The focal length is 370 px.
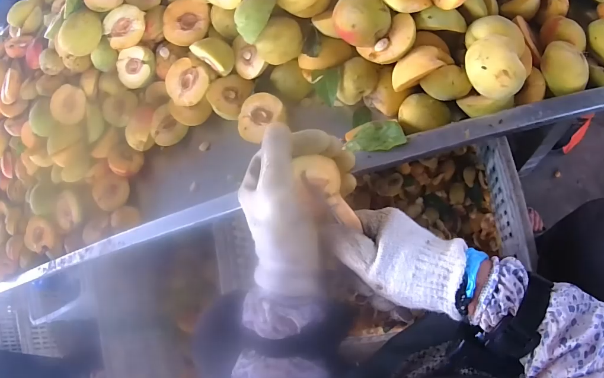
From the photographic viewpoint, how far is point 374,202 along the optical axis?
0.66m

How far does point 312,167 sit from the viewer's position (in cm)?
30.1

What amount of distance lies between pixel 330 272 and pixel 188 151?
28.8 cm

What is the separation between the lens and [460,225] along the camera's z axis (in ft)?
1.98

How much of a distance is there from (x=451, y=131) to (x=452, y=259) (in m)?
0.13

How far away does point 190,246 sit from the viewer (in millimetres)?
801

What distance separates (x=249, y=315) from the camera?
288mm

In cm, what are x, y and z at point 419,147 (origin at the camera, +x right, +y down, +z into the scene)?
(10.7, -4.0, 32.2)

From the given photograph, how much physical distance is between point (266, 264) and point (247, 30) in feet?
0.80

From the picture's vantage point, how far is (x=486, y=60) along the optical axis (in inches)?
10.68

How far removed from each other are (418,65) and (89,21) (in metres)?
0.39

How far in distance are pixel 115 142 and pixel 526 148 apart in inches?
27.90

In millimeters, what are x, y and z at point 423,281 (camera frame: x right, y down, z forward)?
(87, 65, 245)

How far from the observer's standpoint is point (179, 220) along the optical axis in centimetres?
39.5

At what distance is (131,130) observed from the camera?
43.3 centimetres

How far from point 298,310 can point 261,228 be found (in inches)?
2.83

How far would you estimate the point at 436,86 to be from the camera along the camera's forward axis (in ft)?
1.09

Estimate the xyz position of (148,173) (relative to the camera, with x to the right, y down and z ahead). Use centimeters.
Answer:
(-22.0, -2.6, 49.1)
